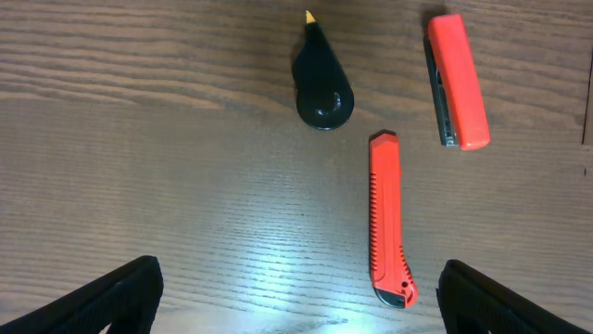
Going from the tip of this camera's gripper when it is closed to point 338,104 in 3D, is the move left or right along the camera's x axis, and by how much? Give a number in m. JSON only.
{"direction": "right", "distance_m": 0.033}

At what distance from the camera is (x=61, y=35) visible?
0.855ft

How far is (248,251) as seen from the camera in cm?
27.0

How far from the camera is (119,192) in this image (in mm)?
269

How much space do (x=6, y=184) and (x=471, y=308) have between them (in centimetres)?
36.6

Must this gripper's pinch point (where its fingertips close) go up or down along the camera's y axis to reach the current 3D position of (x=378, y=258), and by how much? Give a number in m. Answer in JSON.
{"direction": "down", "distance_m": 0.043}

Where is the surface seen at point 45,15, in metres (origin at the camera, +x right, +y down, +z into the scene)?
(-0.220, -0.132, 0.260)

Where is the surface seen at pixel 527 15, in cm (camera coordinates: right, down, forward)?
(19.2, -12.8, 25.0)

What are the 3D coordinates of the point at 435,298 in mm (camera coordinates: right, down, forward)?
(124, 118, 269)

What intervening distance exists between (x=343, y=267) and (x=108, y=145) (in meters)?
0.24

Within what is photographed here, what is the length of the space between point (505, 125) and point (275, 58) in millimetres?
206

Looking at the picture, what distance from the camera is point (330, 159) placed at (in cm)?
26.3

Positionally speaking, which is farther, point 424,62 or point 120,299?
point 424,62

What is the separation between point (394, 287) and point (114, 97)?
293 mm

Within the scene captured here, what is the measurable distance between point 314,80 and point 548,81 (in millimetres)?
200

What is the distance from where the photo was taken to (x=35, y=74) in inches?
10.37

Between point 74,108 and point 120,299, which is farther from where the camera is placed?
point 74,108

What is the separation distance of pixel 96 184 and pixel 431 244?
0.30 meters

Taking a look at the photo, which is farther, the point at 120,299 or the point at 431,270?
the point at 431,270

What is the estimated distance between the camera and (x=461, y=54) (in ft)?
0.72

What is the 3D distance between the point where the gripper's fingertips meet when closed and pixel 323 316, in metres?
0.21

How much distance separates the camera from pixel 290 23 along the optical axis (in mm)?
255

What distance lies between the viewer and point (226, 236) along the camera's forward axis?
10.61 inches

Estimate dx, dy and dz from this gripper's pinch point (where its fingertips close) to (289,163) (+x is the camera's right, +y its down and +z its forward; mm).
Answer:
(-7, -37, 168)

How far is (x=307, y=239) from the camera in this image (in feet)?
0.88
